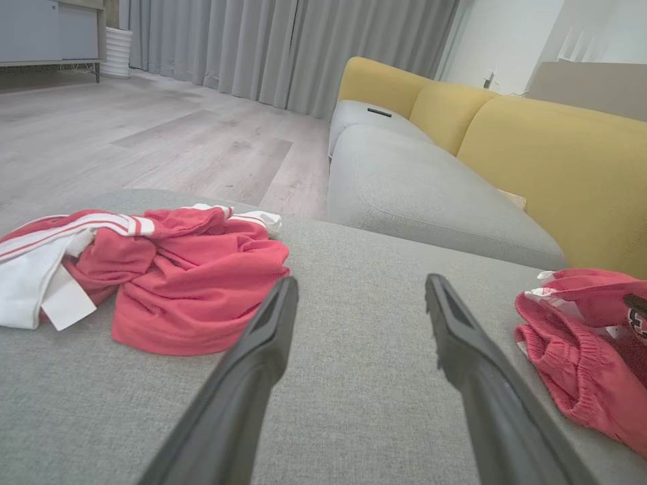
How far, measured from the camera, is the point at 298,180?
174.3 cm

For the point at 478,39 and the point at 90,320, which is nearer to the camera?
the point at 90,320

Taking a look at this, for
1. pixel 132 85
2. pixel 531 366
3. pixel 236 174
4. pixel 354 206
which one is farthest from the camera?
pixel 132 85

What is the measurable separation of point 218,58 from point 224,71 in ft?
0.418

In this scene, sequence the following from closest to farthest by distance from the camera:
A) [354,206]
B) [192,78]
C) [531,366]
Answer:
[531,366]
[354,206]
[192,78]

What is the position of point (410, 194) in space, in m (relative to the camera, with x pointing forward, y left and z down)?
(0.756, -0.202, -0.112)

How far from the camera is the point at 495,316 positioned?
331 millimetres

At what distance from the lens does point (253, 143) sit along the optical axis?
7.073 feet

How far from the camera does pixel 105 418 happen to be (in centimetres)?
18.7

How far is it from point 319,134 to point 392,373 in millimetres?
2877

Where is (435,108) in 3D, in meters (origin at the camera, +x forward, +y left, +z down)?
(2.145, -0.744, -0.889)

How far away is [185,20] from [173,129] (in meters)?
2.089

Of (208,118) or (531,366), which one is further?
(208,118)

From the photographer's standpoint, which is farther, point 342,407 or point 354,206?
point 354,206

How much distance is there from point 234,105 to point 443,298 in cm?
338.7

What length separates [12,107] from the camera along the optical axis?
1.710 meters

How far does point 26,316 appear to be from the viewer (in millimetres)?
225

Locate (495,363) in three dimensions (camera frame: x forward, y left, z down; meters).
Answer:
(0.065, -0.036, 0.026)

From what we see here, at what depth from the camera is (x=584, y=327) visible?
0.840 feet

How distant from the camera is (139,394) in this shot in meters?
0.202

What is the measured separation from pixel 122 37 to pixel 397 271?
11.118 ft

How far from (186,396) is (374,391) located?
12.3cm

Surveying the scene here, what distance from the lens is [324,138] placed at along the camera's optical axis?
282.1 cm
